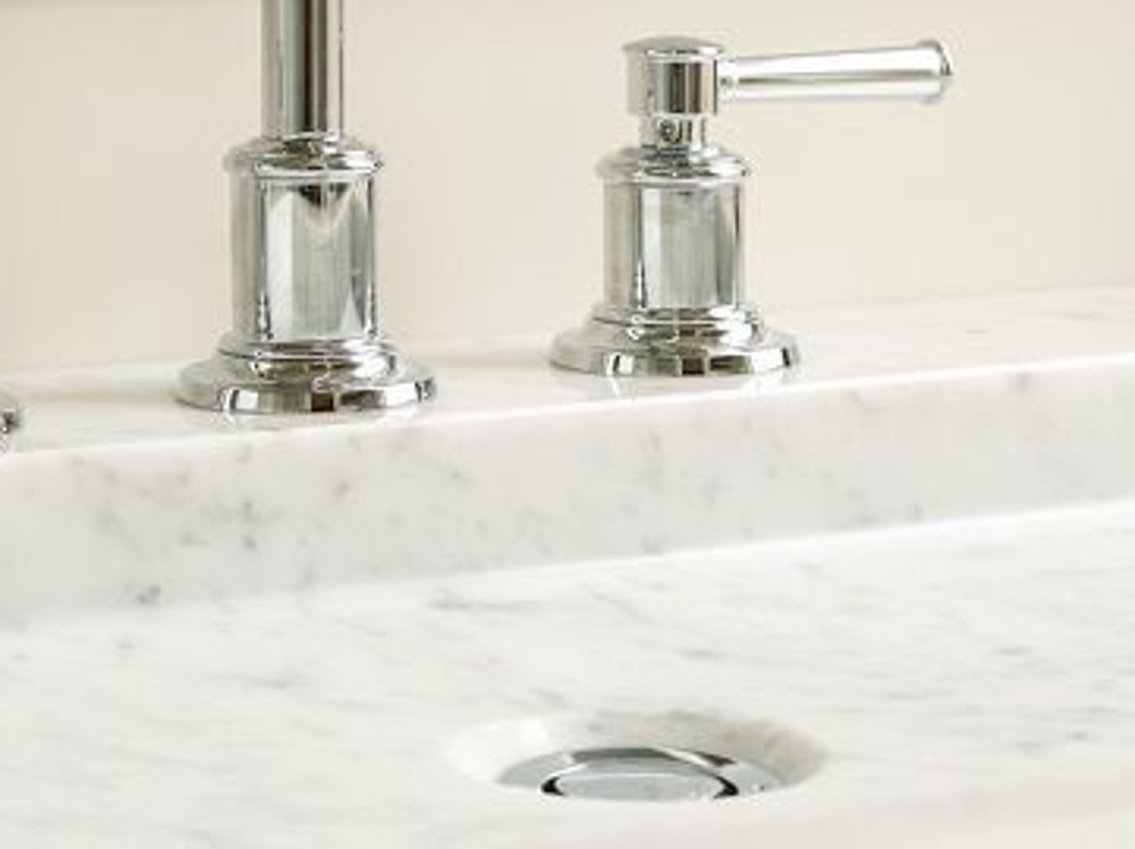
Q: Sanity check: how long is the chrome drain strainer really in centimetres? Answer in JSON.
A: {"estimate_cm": 5.3}
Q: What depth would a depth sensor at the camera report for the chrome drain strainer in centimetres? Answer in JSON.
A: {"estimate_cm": 94.2}
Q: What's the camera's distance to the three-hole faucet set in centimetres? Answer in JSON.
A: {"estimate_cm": 105.2}
